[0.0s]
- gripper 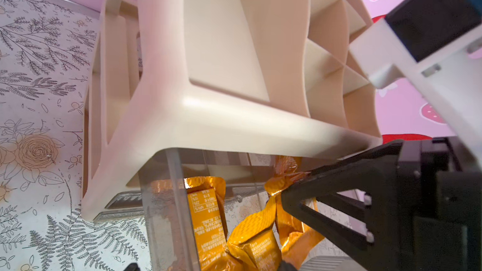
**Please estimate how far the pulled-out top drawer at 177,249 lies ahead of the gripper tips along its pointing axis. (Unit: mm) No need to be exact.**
10 mm

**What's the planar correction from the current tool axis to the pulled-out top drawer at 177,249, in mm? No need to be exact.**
left by 18 mm; up by 1 mm

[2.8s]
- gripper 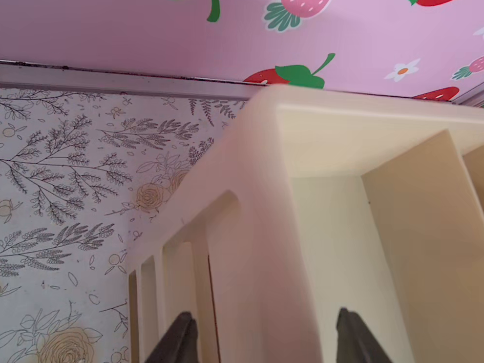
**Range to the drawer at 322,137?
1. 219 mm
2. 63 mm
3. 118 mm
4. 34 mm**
3.

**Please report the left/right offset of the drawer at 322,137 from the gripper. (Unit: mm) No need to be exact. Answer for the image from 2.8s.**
right by 18 mm

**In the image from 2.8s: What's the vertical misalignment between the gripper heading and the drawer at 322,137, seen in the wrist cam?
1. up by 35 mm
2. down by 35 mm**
1.

